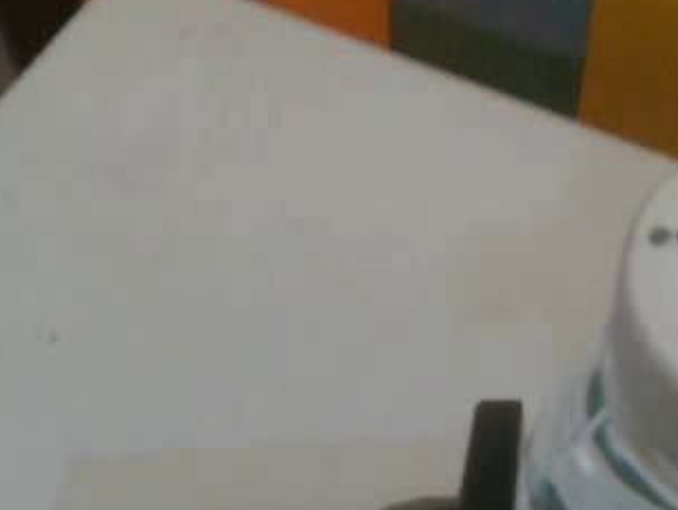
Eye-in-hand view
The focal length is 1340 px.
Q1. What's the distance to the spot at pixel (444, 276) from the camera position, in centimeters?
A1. 55.5 centimeters.

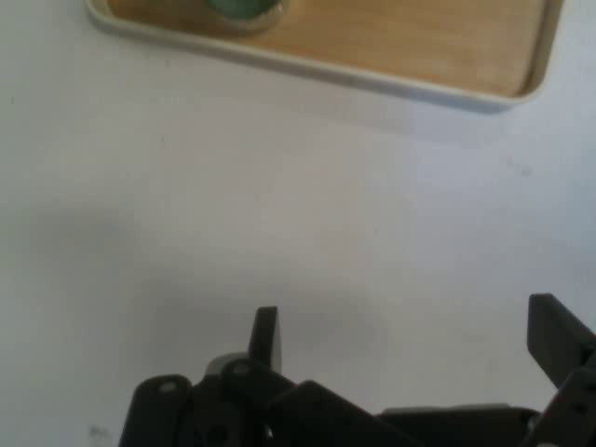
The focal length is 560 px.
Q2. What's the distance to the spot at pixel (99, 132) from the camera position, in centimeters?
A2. 38.5 centimeters.

